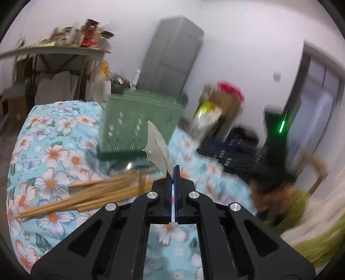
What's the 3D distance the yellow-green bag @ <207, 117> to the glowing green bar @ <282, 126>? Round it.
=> 1.4 m
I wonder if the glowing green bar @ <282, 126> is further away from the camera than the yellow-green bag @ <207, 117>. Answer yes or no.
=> no
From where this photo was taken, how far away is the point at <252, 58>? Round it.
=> 1.4 m
